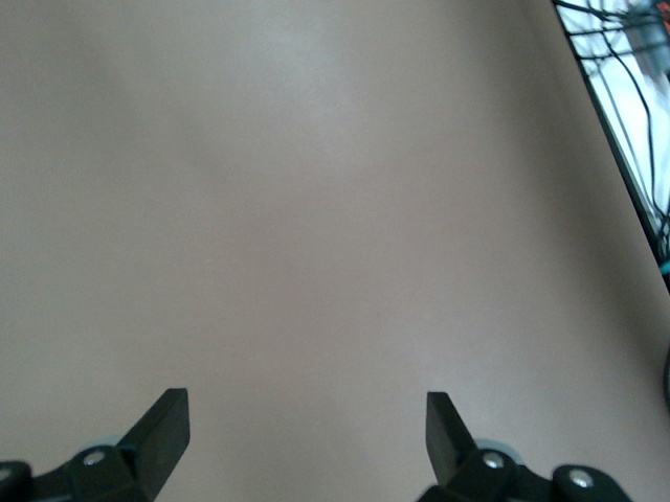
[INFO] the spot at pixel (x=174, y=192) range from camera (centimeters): 50
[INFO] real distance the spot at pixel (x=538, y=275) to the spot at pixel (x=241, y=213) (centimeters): 39
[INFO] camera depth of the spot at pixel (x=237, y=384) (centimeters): 51
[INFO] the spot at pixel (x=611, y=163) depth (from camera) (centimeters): 52
